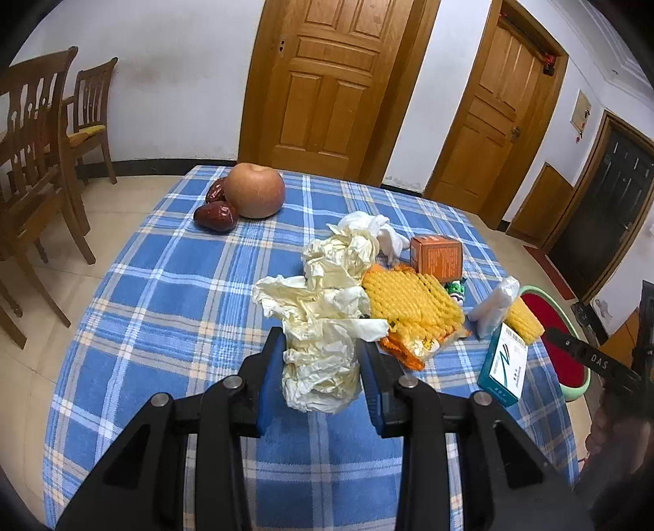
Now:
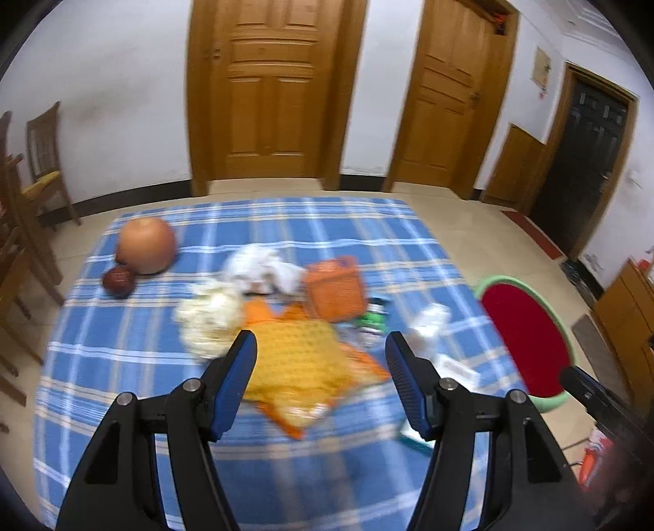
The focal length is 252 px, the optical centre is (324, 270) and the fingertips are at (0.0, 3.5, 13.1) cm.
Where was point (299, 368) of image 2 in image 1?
[427, 307]
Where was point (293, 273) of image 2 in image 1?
[400, 240]
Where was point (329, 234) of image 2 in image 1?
[411, 222]
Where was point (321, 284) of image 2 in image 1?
[432, 248]
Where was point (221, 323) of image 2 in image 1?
[366, 260]
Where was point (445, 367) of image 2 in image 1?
[508, 335]
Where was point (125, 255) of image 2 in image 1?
[237, 192]
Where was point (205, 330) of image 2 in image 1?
[346, 265]
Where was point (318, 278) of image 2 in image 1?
[429, 243]
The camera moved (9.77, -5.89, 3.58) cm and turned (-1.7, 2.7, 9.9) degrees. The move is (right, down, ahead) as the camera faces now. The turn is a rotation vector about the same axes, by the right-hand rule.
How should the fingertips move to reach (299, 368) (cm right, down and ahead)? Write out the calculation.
In image 1: (427, 307)
Lens distortion: too large to triangulate
Depth ≈ 17.0 cm
Right of the camera ≈ -1.7 cm
Down from the camera ≈ 7.0 cm
Offset = (right, down, depth) - fingertips = (-1.7, 7.0, 17.0) - (0.0, 3.5, 13.1) = (-1.7, 3.5, 3.9) cm
Between the fingers? no
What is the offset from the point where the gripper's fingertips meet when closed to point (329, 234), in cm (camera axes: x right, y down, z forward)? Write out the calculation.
In image 1: (411, 222)
Lens distortion: too large to triangulate
Depth ≈ 34.6 cm
Right of the camera = (x - centre x) × depth / focal length = (329 - 324) × 34.6 / 252 = 0.7 cm
Down from the camera = (y - centre y) × depth / focal length = (234 - 270) × 34.6 / 252 = -4.9 cm
Offset = (right, down, depth) - fingertips = (0.7, -4.9, 34.6) - (0.0, 3.5, 13.1) = (0.7, -8.4, 21.5) cm
Between the fingers? no
